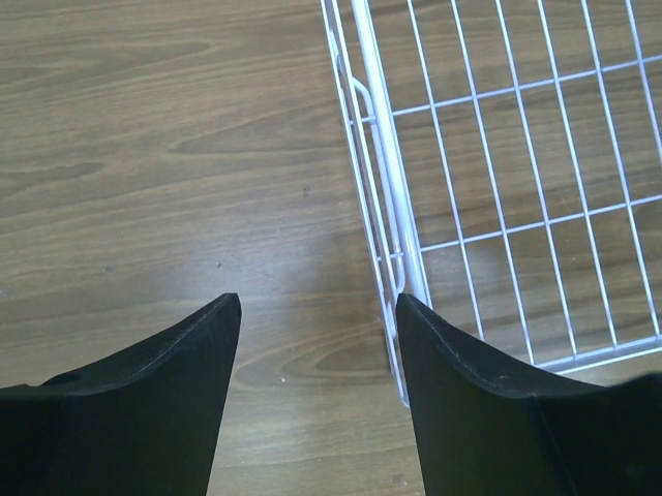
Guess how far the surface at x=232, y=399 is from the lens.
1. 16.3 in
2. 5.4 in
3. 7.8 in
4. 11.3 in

4

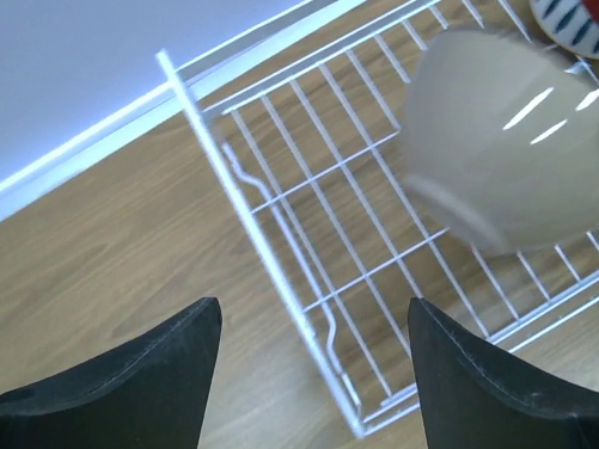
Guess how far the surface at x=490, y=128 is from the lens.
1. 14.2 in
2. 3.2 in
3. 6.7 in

3

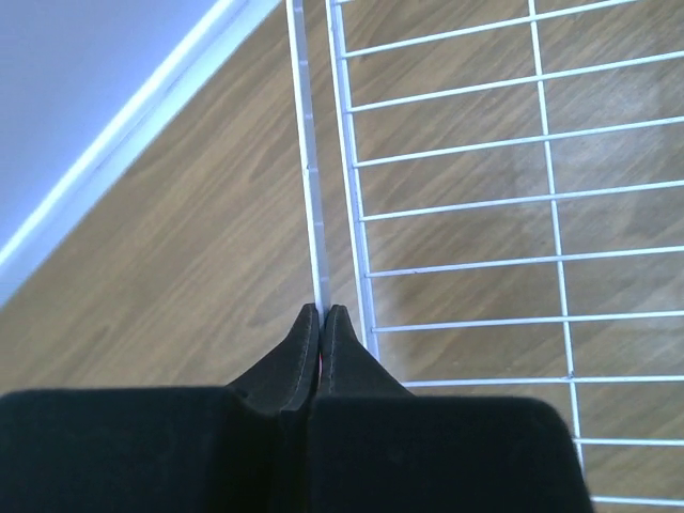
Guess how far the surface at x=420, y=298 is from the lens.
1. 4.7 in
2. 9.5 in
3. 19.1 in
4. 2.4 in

2

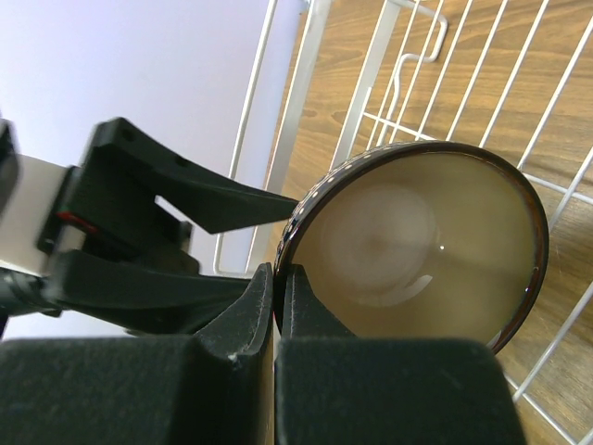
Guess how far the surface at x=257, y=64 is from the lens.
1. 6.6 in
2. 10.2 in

2

